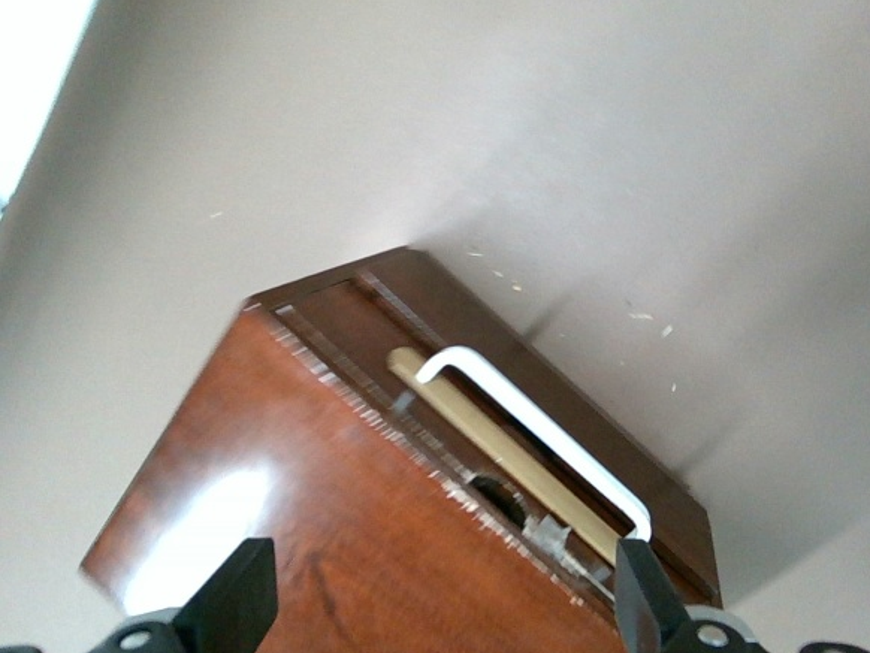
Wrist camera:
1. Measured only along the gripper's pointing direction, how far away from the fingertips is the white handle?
The approach depth from the fingertips to the white handle is about 16.7cm.
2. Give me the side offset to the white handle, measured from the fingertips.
I need to move sideways to line up with the white handle, and the move is 0.1cm to the right.
